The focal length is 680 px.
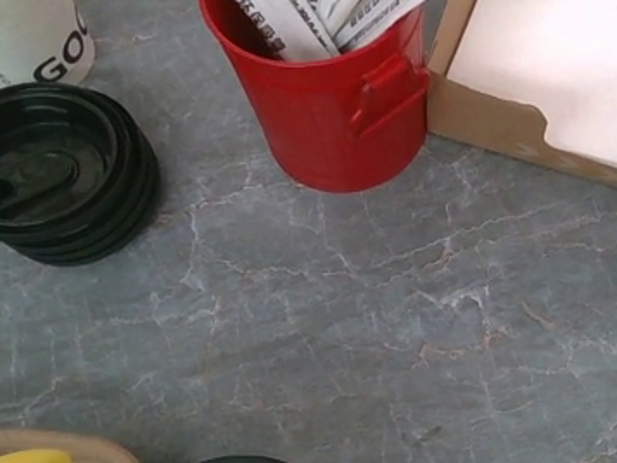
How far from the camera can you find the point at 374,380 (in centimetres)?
32.4

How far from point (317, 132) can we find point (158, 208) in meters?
0.12

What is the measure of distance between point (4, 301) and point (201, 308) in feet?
0.36

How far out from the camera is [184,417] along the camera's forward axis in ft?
1.10

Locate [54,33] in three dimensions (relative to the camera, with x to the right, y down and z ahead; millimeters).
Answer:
(-141, -110, 389)

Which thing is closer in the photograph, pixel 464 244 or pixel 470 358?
pixel 470 358

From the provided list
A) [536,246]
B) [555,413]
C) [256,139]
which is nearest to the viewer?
[555,413]

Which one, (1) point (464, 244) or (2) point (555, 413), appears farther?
(1) point (464, 244)

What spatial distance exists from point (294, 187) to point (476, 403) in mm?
148

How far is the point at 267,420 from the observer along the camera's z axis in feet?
1.07

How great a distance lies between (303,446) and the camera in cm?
31.9

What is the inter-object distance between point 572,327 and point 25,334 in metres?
0.28

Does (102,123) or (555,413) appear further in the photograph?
(102,123)

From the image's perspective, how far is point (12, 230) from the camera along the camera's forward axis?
31.5 cm

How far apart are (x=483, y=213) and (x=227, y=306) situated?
141 mm

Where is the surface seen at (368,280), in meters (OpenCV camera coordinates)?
(0.031, 0.025, 0.344)

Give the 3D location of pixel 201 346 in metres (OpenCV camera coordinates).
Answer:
(-0.053, 0.058, 0.348)

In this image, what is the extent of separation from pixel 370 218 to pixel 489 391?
0.352 ft

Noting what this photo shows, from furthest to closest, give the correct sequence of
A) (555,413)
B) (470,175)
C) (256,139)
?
(256,139) → (470,175) → (555,413)

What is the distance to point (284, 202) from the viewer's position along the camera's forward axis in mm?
370

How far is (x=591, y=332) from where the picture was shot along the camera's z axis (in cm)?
31.2

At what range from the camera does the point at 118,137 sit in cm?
34.5

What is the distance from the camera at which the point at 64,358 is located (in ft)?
1.18
